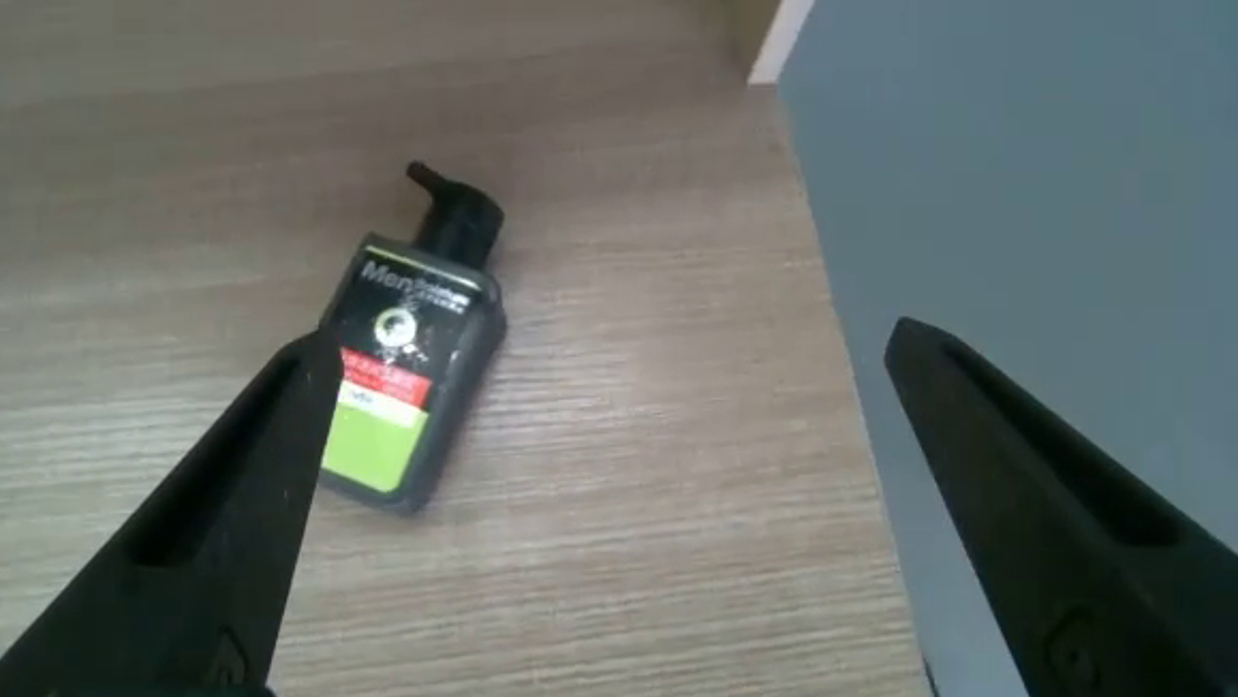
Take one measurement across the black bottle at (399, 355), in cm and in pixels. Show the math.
Physical size ≈ 13.2 cm
Edges: (339, 489), (475, 189)
Size in pixels = √((475 - 339)² + (489 - 189)²) = 329 px
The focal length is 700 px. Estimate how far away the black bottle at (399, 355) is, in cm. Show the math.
Depth = focal length × physical size / size in pixels = 700 × 13.2 / 329 = 28.1 cm
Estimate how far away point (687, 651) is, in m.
0.291
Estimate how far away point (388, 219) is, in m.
0.339
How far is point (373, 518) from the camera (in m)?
0.297
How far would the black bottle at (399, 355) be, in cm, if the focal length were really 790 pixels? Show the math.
Depth = focal length × physical size / size in pixels = 790 × 13.2 / 329 = 31.7 cm
